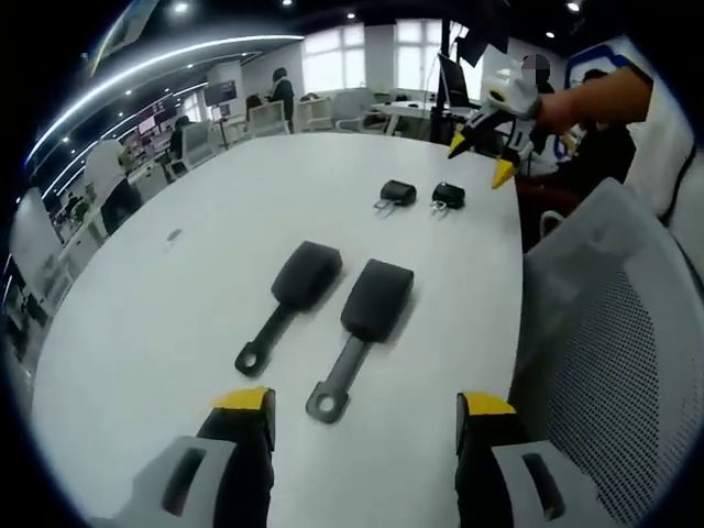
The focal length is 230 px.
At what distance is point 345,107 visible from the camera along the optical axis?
1.99 m

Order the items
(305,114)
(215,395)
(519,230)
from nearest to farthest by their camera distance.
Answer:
(215,395) → (519,230) → (305,114)

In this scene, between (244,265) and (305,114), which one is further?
(305,114)

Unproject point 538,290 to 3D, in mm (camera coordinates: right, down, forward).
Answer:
(220, 11, 231)

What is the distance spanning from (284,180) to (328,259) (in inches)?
12.72

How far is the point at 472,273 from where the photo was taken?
0.26 metres

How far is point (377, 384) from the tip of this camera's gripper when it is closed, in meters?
0.07

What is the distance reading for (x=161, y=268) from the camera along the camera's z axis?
0.941ft

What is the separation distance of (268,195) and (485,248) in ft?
1.31

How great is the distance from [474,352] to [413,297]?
0.09m

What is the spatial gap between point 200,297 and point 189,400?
0.13 metres

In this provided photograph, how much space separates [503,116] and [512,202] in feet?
0.64

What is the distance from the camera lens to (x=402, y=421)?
159 mm

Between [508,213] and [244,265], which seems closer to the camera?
[244,265]

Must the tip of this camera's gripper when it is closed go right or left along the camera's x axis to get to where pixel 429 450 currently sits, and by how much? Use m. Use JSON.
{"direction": "right", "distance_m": 0.049}

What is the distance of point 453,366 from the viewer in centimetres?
18.8

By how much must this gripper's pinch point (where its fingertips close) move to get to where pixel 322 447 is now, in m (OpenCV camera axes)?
(-0.034, 0.069, 0.030)

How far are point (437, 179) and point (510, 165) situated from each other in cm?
19.4

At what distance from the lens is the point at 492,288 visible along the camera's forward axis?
245 millimetres

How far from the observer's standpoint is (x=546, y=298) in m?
0.21

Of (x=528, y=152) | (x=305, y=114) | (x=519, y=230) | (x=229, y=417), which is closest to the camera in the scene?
(x=229, y=417)

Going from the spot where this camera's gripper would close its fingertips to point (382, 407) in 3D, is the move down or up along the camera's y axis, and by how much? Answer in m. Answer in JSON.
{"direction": "down", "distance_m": 0.042}

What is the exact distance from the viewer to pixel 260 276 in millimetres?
268

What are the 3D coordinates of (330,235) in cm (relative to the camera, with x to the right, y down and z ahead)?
(-4.3, -6.3, 31.4)

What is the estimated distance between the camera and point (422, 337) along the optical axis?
0.21 meters

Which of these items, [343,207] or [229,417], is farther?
[343,207]

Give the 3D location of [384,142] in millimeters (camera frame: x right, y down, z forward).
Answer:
(73, -451, 661)
